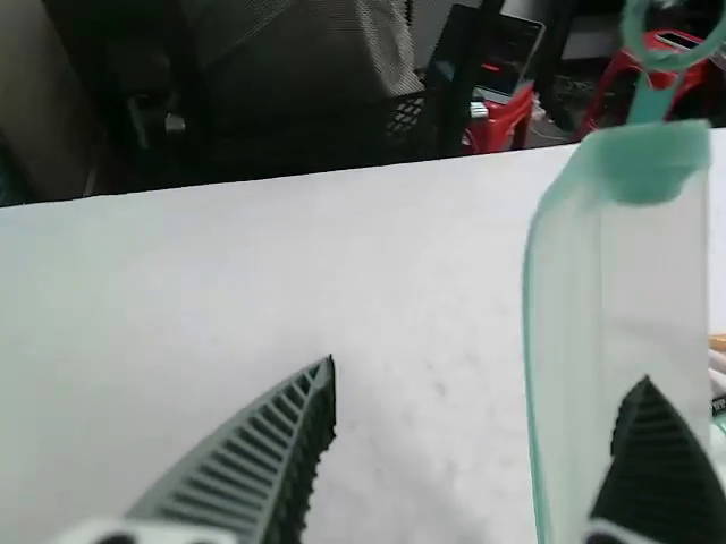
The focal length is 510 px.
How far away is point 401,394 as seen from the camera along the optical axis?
33.5 cm

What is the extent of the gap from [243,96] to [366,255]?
416 millimetres

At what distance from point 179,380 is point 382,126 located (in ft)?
1.880

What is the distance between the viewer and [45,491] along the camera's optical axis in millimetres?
300

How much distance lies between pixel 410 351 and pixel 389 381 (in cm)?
2.8

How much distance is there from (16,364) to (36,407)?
0.045m

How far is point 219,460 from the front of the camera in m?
0.092

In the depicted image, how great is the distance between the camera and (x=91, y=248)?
0.440 metres

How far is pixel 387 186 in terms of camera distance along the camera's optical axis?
1.606ft

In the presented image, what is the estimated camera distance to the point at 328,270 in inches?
16.36

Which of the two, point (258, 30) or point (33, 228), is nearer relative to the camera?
point (33, 228)

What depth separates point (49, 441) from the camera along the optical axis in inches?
12.65

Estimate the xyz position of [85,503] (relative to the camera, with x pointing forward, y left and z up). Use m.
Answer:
(0.294, 0.159, -0.131)

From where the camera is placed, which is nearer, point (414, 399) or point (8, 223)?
point (414, 399)

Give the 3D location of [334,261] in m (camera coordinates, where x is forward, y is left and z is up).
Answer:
(0.422, 0.024, 0.011)

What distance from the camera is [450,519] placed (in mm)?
283

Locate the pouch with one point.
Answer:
(617,329)

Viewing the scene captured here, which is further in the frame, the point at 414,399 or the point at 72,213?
the point at 72,213
